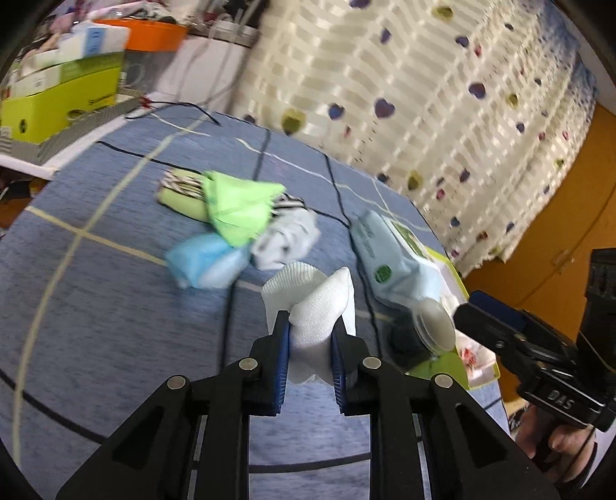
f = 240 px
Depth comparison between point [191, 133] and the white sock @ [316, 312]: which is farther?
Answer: Point [191, 133]
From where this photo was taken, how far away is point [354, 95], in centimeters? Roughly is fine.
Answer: Approximately 52 cm
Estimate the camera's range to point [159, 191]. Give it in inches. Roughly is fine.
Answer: Approximately 8 in
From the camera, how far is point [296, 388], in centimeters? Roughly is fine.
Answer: Approximately 17 cm
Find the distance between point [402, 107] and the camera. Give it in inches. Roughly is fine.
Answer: Approximately 22 in
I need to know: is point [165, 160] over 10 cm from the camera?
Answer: Yes
